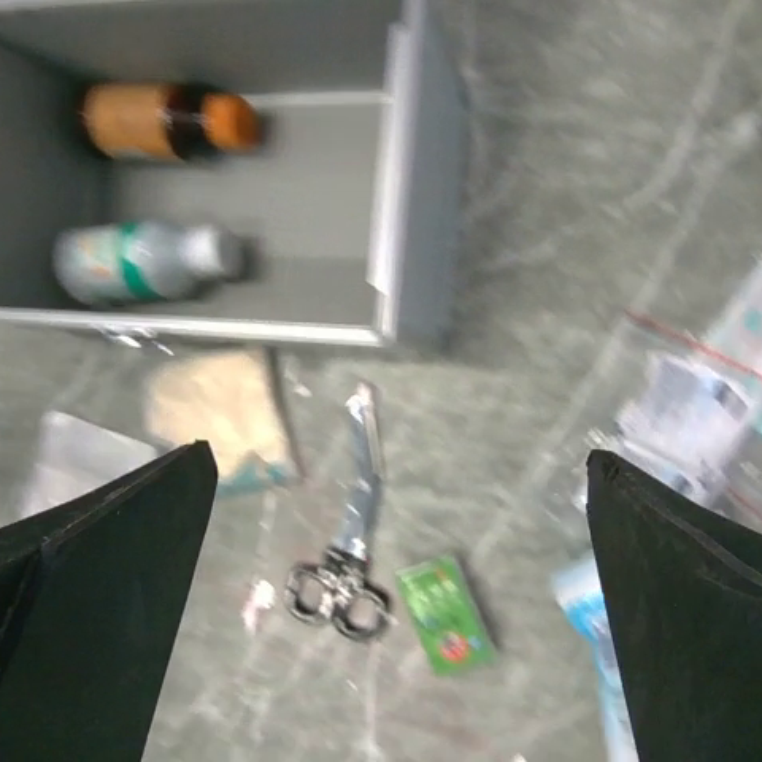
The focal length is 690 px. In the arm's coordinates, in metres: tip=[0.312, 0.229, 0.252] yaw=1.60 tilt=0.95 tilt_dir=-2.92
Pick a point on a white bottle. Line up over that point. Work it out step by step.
White bottle: pixel (129, 262)
Going straight down, the gripper lands at: (529, 435)
Gap right in the image ≈ -0.218 m
Gap up in the image ≈ 0.099 m
Image right, in the arm's axes = (cos(yaw), sin(yaw)) = (cos(1.60), sin(1.60)) = (-0.029, 1.000)
Image up, in the arm's axes = (-sin(yaw), cos(yaw)) = (-1.000, -0.029)
Move = gap right · image right + gap up · image up = -0.218 · (-0.029, 1.000) + 0.099 · (-1.000, -0.029) = (-0.093, -0.221) m
New position = tip + move = (0.312, 0.229) + (-0.093, -0.221) = (0.219, 0.008) m
Length of the move = √((-0.093)² + (-0.221)²) = 0.240 m
Lined up before moving (within 0.02 m)? 0.240 ≥ 0.02, so no
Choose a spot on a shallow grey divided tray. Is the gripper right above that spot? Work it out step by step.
Shallow grey divided tray: pixel (340, 199)
Going straight down, the gripper lands at: (529, 435)
Gap right in the image ≈ -0.110 m
Gap up in the image ≈ 0.141 m
Image right, in the arm's axes = (cos(yaw), sin(yaw)) = (cos(1.60), sin(1.60)) = (-0.029, 1.000)
Image up, in the arm's axes = (-sin(yaw), cos(yaw)) = (-1.000, -0.029)
Move = gap right · image right + gap up · image up = -0.110 · (-0.029, 1.000) + 0.141 · (-1.000, -0.029) = (-0.138, -0.114) m
New position = tip + move = (0.312, 0.229) + (-0.138, -0.114) = (0.174, 0.115) m
Length of the move = √((-0.138)² + (-0.114)²) = 0.179 m
Lined up (within 0.02 m)? 0.179 ≥ 0.02, so no
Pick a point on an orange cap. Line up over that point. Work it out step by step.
Orange cap: pixel (227, 111)
Going straight down, the gripper lands at: (529, 435)
Gap right in the image ≈ -0.162 m
Gap up in the image ≈ 0.184 m
Image right, in the arm's axes = (cos(yaw), sin(yaw)) = (cos(1.60), sin(1.60)) = (-0.029, 1.000)
Image up, in the arm's axes = (-sin(yaw), cos(yaw)) = (-1.000, -0.029)
Move = gap right · image right + gap up · image up = -0.162 · (-0.029, 1.000) + 0.184 · (-1.000, -0.029) = (-0.179, -0.167) m
New position = tip + move = (0.312, 0.229) + (-0.179, -0.167) = (0.133, 0.062) m
Length of the move = √((-0.179)² + (-0.167)²) = 0.245 m
Lined up before moving (within 0.02 m)? 0.245 ≥ 0.02, so no
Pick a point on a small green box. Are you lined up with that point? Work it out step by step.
Small green box: pixel (434, 588)
Going straight down, the gripper lands at: (529, 435)
Gap right in the image ≈ -0.050 m
Gap up in the image ≈ -0.082 m
Image right, in the arm's axes = (cos(yaw), sin(yaw)) = (cos(1.60), sin(1.60)) = (-0.029, 1.000)
Image up, in the arm's axes = (-sin(yaw), cos(yaw)) = (-1.000, -0.029)
Move = gap right · image right + gap up · image up = -0.050 · (-0.029, 1.000) + (-0.082) · (-1.000, -0.029) = (0.083, -0.048) m
New position = tip + move = (0.312, 0.229) + (0.083, -0.048) = (0.395, 0.181) m
Length of the move = √(0.083² + (-0.048)²) = 0.096 m
Lined up (within 0.02 m)? 0.096 ≥ 0.02, so no
